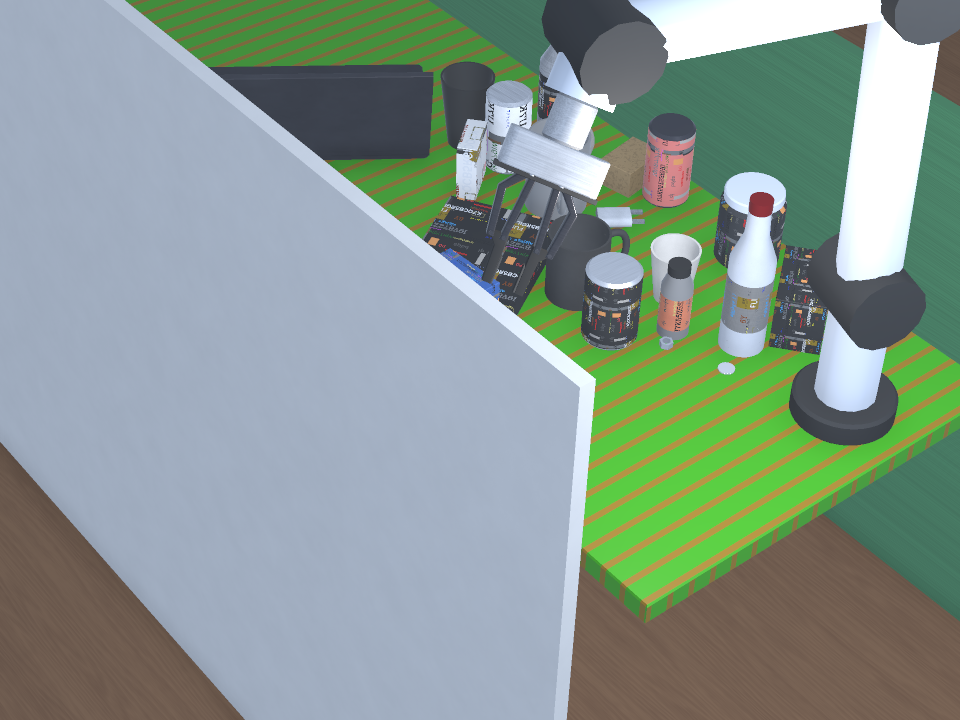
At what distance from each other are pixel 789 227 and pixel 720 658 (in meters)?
0.70

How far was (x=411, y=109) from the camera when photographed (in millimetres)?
2730

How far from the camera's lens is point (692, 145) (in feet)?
8.94

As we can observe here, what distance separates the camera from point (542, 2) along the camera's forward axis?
3454 mm

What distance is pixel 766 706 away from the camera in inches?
121.18

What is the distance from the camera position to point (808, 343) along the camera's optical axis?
99.93 inches

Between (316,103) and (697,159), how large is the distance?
827 mm

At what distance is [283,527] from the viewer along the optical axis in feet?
8.51

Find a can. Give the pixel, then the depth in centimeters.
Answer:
(504, 112), 275.9 centimeters

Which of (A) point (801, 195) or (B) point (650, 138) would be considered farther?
(A) point (801, 195)

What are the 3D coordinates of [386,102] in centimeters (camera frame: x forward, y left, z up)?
(271.0, 12.9, 35.5)

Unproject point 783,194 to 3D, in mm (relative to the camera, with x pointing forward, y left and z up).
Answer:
(2618, -405, 221)

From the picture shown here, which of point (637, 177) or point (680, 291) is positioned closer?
point (680, 291)

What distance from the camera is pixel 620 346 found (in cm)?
253.7

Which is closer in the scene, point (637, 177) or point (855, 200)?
point (855, 200)

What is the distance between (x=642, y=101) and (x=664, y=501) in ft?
3.85

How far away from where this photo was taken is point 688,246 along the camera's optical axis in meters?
2.60

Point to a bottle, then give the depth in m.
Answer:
(675, 299), 2.518 m

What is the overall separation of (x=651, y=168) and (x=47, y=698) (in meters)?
1.25
